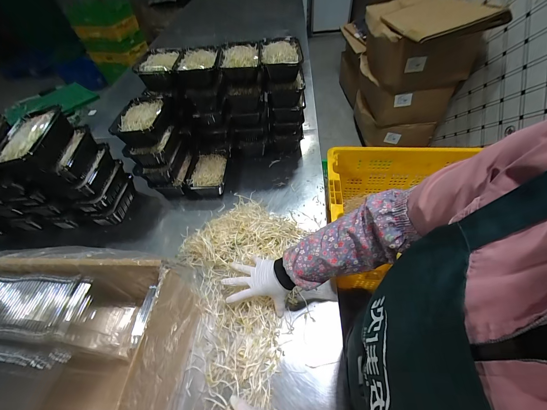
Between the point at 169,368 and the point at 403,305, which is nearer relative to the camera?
the point at 403,305

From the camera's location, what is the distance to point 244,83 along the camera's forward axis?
70.3cm

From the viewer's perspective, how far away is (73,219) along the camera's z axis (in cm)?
72.9

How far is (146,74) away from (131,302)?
0.611 metres

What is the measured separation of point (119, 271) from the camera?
18.65 inches

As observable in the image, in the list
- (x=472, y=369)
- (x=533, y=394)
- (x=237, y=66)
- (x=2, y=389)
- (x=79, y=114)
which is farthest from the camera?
(x=79, y=114)

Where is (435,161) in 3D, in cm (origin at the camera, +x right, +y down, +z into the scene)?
(53.0, -14.1, 80.0)

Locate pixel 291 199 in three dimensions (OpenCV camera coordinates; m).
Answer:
(0.057, -0.018, 0.779)

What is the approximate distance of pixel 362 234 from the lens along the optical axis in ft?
1.383

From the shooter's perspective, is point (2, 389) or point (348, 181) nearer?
point (2, 389)

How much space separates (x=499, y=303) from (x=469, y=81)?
1.861 m

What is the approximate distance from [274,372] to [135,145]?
643 millimetres

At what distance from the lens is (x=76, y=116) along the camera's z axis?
5.335 feet

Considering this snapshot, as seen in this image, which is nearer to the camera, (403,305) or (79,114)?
(403,305)

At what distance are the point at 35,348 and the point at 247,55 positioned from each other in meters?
0.793

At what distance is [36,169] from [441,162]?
1.116 metres

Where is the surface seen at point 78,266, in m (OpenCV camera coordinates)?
(-0.371, 0.118, 0.466)

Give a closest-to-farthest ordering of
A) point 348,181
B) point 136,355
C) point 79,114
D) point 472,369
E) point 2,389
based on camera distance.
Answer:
1. point 472,369
2. point 136,355
3. point 2,389
4. point 348,181
5. point 79,114

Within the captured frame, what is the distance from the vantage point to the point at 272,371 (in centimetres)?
49.4

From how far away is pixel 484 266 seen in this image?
8.82 inches

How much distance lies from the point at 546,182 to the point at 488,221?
0.167 feet

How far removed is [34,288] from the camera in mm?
499

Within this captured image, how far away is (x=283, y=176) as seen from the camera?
83.9 cm
